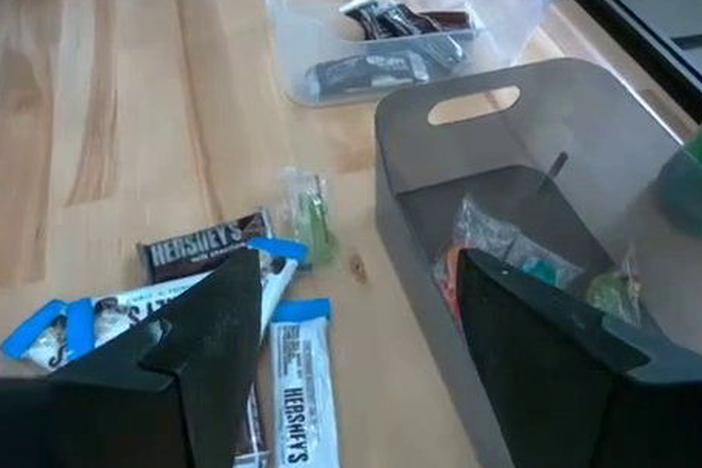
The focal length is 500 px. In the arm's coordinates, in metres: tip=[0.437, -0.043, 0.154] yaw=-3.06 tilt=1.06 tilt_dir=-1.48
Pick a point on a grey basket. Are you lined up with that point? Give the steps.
Grey basket: at (530, 239)
Going straight down, the gripper lands at: (349, 450)
Offset right in the picture ≈ 0.110 m
Offset up in the picture ≈ 0.113 m
Picture right, in the arm's axes = (cos(yaw), sin(yaw)) = (cos(-3.06), sin(-3.06)) = (-0.997, -0.082)
Picture up, in the arm's axes = (-sin(yaw), cos(yaw)) = (0.082, -0.997)
Move = offset right × picture right + offset up × picture up = 0.110 × (-0.997, -0.082) + 0.113 × (0.082, -0.997) = (-0.100, -0.122) m
Target = tip + move = (0.437, -0.043) + (-0.100, -0.122) = (0.337, -0.165) m
Length of the move = √((-0.100)² + (-0.122)²) = 0.158 m
Lined up (within 0.02 m)? 0.158 ≥ 0.02, so no
